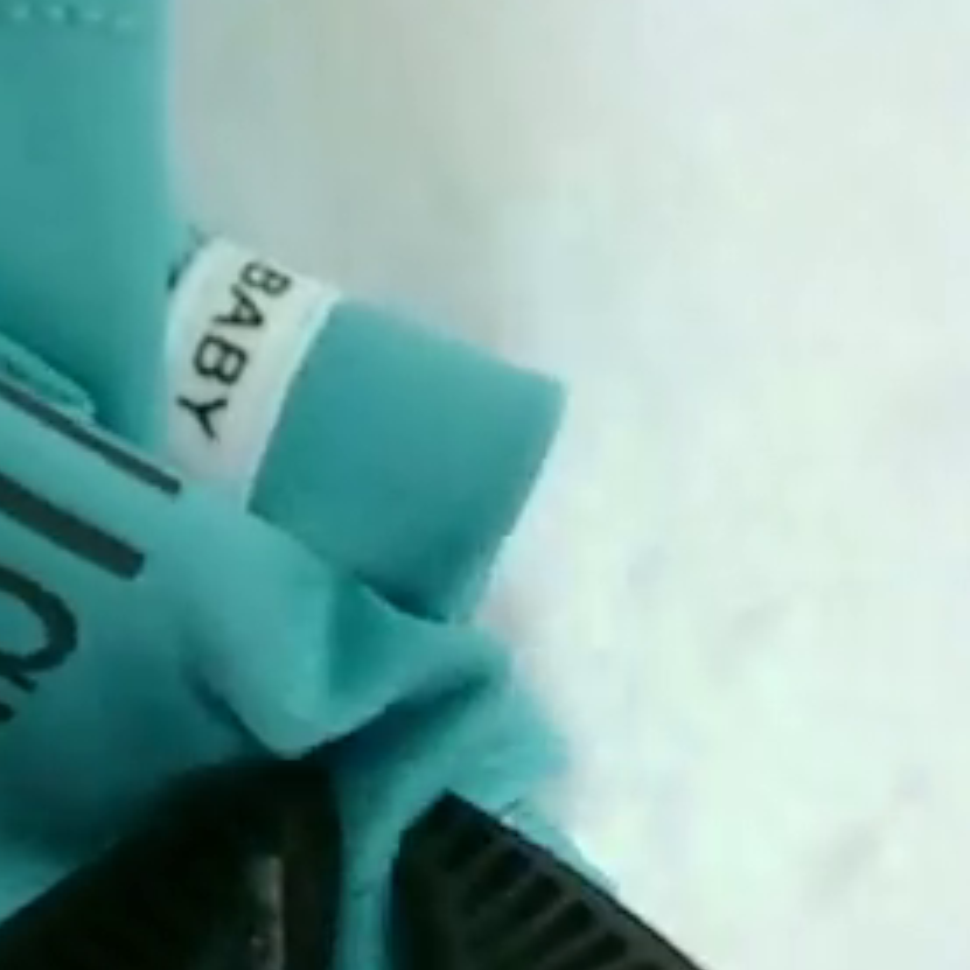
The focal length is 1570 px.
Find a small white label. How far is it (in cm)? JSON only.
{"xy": [250, 313], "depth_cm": 11.1}
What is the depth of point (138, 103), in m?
0.11
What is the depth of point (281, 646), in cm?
11.3
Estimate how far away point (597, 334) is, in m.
0.12
